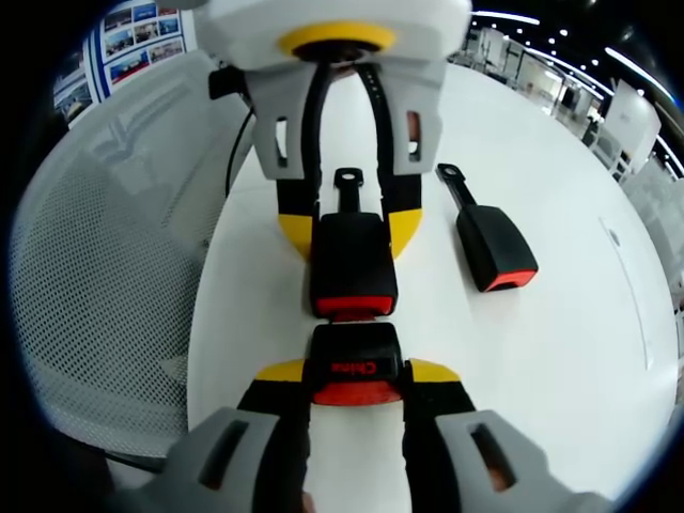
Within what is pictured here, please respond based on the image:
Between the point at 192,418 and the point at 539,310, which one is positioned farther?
the point at 539,310

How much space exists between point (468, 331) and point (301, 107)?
16.4 cm

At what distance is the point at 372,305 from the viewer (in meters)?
0.124

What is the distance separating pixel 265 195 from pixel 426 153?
158mm

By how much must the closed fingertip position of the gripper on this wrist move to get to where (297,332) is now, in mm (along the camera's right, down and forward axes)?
(-36, -18, 11)

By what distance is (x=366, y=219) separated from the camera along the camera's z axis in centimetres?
15.3

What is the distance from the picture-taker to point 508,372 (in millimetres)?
116

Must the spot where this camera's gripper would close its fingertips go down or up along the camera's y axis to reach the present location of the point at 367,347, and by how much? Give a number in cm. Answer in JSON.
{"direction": "up", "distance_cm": 1.8}

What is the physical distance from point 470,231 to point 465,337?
79mm

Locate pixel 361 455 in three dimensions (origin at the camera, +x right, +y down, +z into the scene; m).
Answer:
(0.008, 0.111, 0.096)

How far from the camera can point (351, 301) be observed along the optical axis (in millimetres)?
121

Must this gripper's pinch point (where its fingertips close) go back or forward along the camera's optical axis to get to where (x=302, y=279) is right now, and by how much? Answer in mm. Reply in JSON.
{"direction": "forward", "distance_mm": 30}

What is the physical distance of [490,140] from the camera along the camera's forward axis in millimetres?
279

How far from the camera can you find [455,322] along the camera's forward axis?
138 millimetres

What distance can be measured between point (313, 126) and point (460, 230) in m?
0.139

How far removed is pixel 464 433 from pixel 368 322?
85 millimetres

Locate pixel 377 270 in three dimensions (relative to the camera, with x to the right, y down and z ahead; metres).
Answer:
(0.016, 0.004, 0.127)

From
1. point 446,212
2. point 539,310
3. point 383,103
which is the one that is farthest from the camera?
point 446,212

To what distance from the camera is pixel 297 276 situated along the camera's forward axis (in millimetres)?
157

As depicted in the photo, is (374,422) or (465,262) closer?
(374,422)

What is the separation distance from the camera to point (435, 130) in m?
0.093

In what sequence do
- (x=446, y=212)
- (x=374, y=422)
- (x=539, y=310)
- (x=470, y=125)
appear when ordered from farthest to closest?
(x=470, y=125), (x=446, y=212), (x=539, y=310), (x=374, y=422)

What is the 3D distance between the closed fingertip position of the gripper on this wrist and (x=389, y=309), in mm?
41

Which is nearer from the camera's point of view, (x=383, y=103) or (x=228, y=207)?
(x=383, y=103)

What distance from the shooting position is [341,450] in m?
0.098

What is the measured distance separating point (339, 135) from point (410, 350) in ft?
0.860

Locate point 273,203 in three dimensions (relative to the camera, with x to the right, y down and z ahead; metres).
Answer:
(-0.069, -0.055, 0.196)
